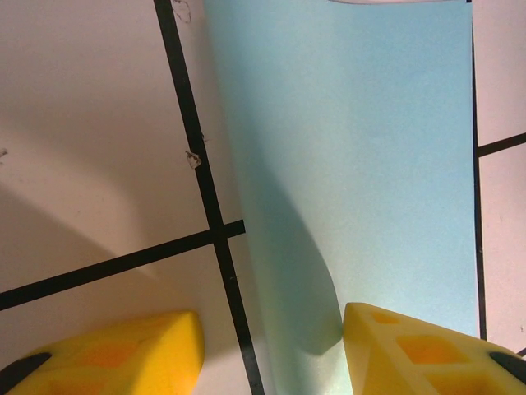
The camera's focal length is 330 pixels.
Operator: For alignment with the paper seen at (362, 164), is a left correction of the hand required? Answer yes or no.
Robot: No
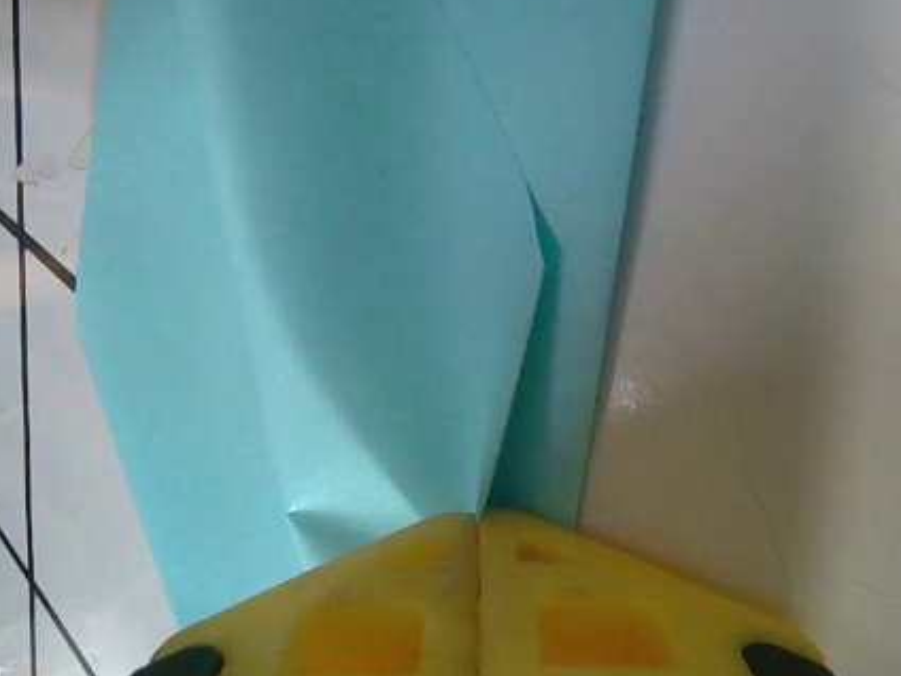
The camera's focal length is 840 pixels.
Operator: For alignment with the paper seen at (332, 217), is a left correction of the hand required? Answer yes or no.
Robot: Yes
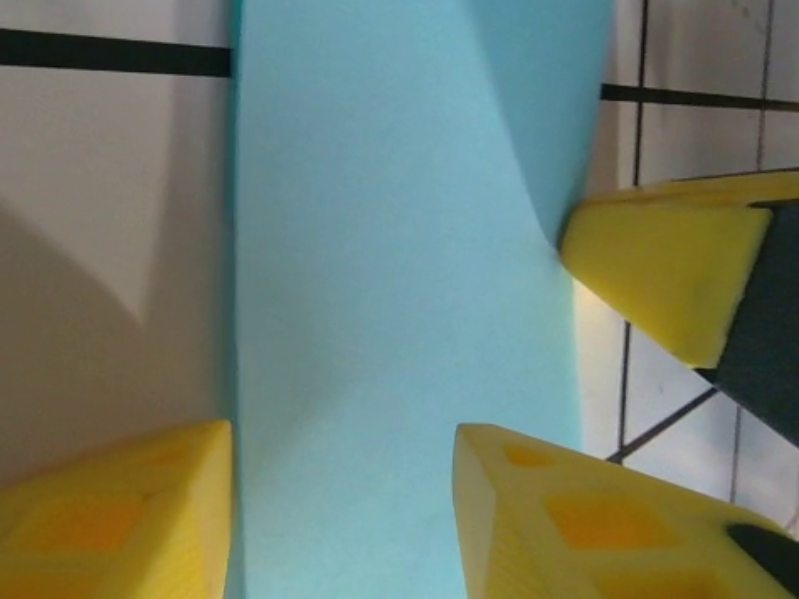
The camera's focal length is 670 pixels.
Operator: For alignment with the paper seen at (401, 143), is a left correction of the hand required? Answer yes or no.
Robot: No
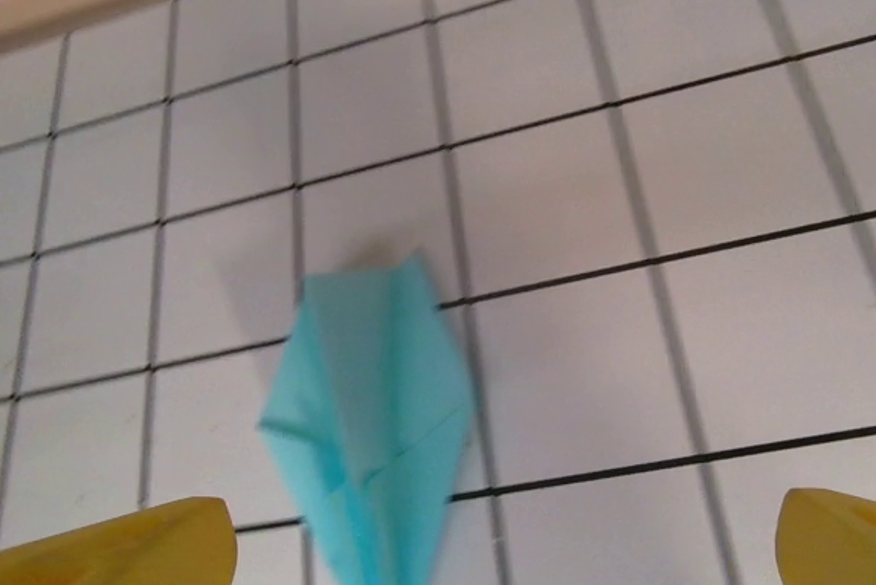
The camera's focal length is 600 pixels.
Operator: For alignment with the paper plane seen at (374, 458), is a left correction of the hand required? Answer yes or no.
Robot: Yes
